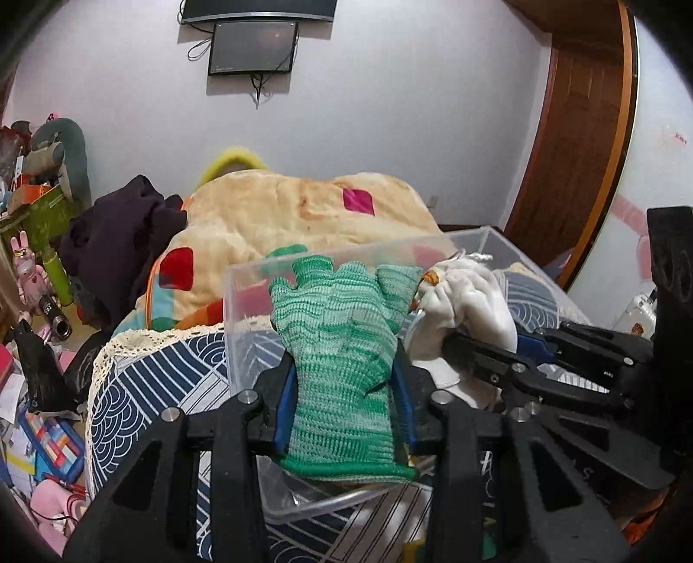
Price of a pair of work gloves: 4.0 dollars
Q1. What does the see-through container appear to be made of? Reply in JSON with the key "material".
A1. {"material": "plastic"}

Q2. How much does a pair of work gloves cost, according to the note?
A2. A pair costs 4.0 dollars.

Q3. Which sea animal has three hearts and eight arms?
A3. The octopus has three hearts and eight arms.

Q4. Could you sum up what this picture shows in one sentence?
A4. Black gripper jaws hold a work glove over a clear container on a patterned cloth, in a cluttered room with a colourful blanket and a screen on the wall.

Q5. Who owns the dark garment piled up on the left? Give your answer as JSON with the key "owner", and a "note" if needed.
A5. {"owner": null, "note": "The photo can't tell us who owns it."}

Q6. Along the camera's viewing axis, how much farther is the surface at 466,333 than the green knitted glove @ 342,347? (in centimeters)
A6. 2.9 cm

